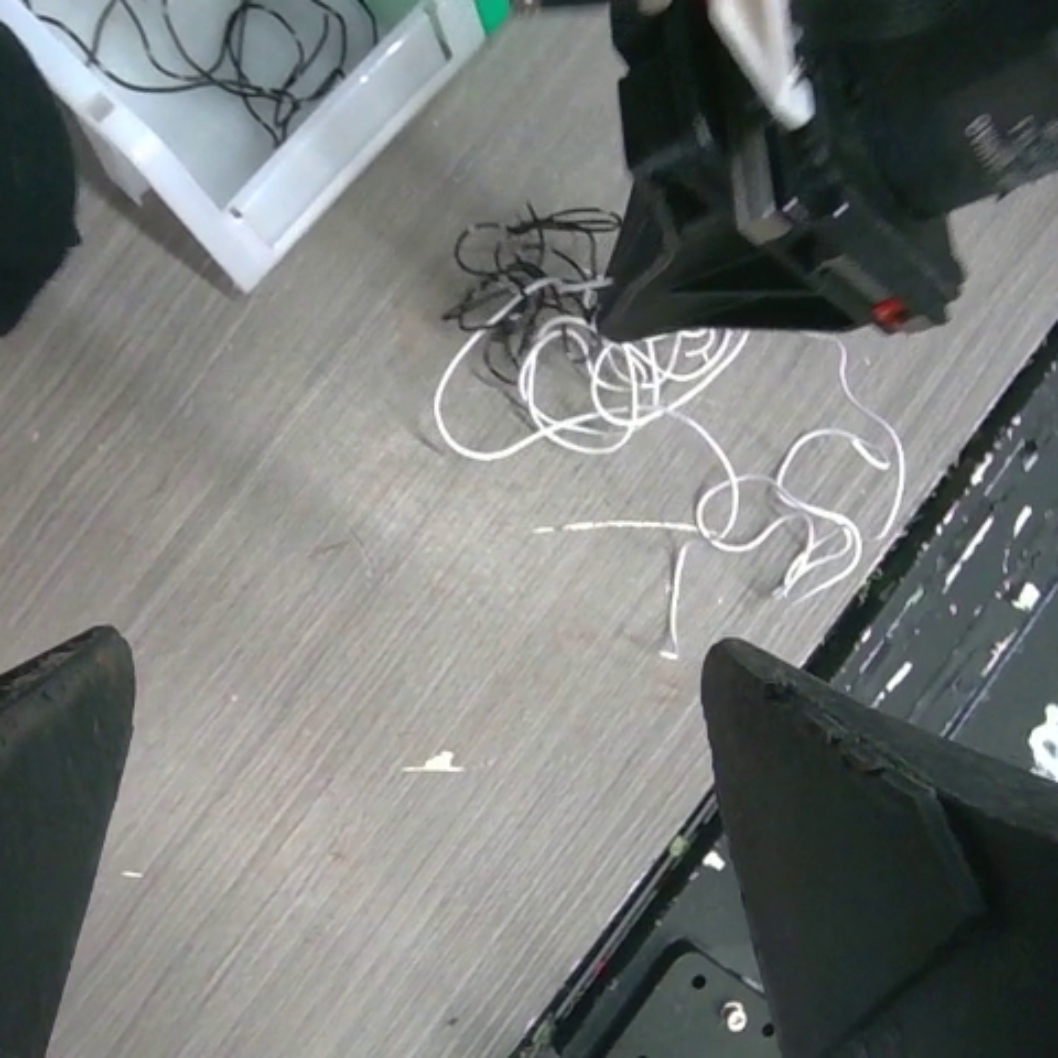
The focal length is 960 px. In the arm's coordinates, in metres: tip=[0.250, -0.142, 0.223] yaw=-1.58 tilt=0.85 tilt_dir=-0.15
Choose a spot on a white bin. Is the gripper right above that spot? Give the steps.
White bin: at (219, 144)
Spot straight below the gripper: (333, 565)
Offset right in the picture: about -0.041 m
Offset up in the picture: about 0.149 m
Picture right, in the arm's axes = (cos(yaw), sin(yaw)) = (cos(-1.58), sin(-1.58)) = (-0.009, -1.000)
Picture up, in the arm's axes = (-sin(yaw), cos(yaw)) = (1.000, -0.009)
Move = offset right * picture right + offset up * picture up = -0.041 * (-0.009, -1.000) + 0.149 * (1.000, -0.009) = (0.149, 0.040) m
Target = tip + move = (0.250, -0.142) + (0.149, 0.040) = (0.399, -0.102) m
Length of the move = sqrt(0.149^2 + 0.040^2) = 0.154 m
Lined up (within 0.02 m)? 0.154 >= 0.02, so no
